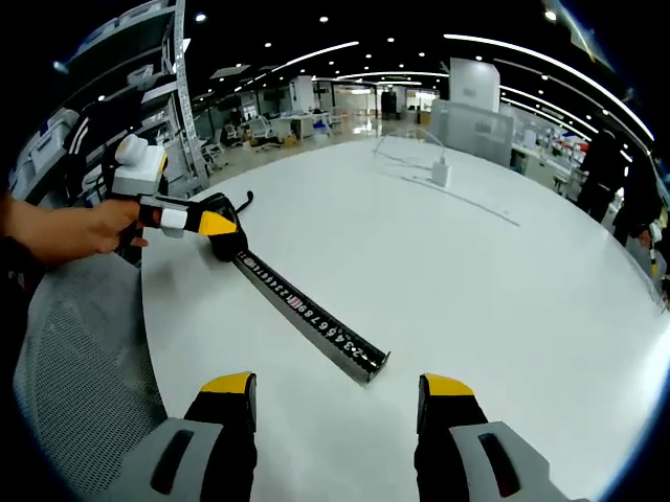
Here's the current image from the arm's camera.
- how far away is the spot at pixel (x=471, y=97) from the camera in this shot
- 2.65m
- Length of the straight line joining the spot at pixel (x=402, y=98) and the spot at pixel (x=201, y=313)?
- 6.17m
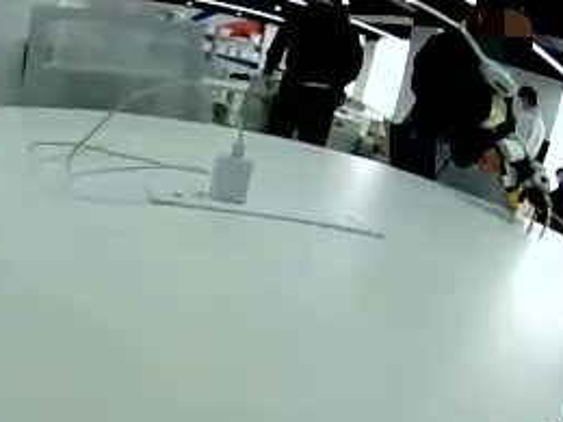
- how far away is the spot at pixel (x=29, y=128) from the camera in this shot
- 0.72m
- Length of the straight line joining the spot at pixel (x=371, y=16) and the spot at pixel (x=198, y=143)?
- 6.22m
